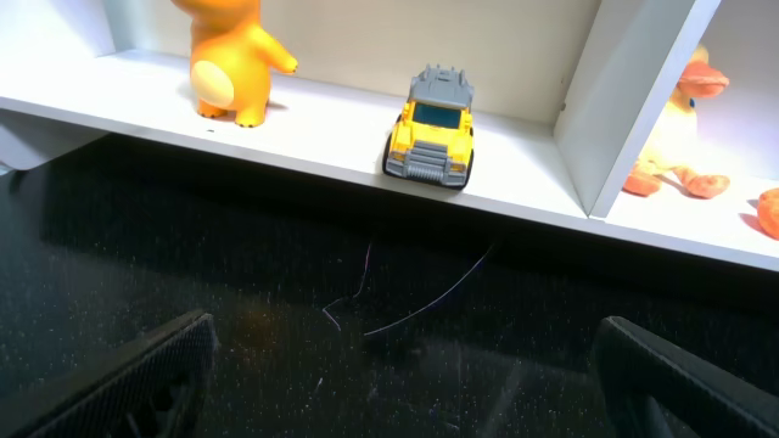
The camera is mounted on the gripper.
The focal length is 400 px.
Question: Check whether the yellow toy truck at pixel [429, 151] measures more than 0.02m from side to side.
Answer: Yes.

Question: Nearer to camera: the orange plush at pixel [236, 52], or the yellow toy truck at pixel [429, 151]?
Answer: The yellow toy truck.

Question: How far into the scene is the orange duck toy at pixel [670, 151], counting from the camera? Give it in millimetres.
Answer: ~326mm.

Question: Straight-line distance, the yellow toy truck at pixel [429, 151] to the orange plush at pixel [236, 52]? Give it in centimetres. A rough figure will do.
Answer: ~17cm.

